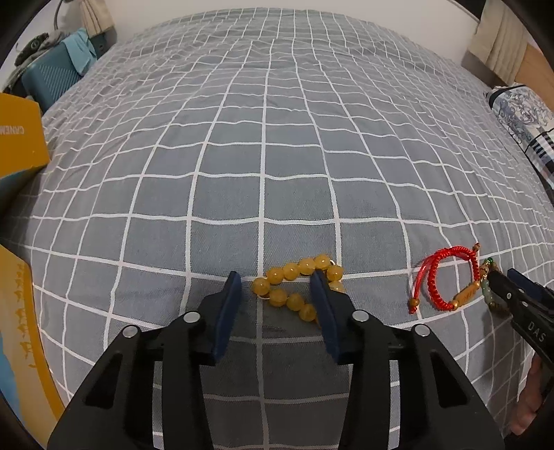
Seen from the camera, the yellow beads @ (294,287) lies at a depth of 112 mm.
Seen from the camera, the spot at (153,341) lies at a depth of 65 mm.
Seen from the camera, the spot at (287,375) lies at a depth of 92 mm.
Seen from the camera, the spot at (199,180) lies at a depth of 143 mm.
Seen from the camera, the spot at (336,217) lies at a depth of 132 mm.
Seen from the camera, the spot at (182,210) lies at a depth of 131 mm.
